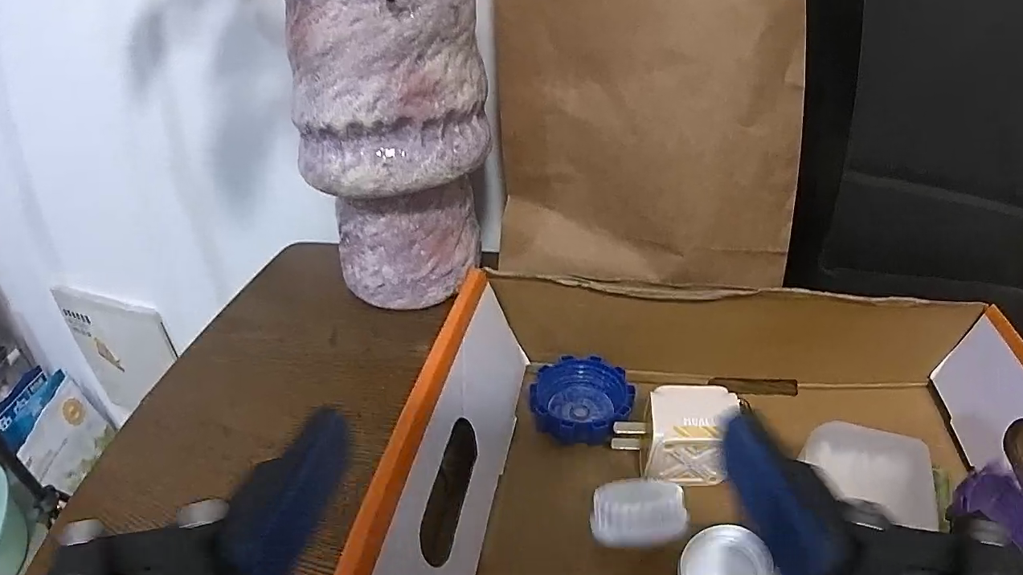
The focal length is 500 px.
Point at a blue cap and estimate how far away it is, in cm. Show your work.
Location: (581, 399)
Opposite edges: (530, 401), (634, 398)
Apparent span = √((634 - 530)² + (401 - 398)²) = 104 px
True span ≈ 5.2 cm
Depth = focal length · true span / apparent span = 500 · 5.2 / 104 = 25.0 cm
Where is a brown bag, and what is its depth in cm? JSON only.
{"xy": [648, 101], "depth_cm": 28.2}
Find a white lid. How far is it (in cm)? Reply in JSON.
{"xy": [638, 512], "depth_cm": 18.5}
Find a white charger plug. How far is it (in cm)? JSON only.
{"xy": [685, 434], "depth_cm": 19.5}
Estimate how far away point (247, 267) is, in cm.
49.4
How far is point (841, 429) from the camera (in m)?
0.167
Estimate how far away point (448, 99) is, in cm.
26.9
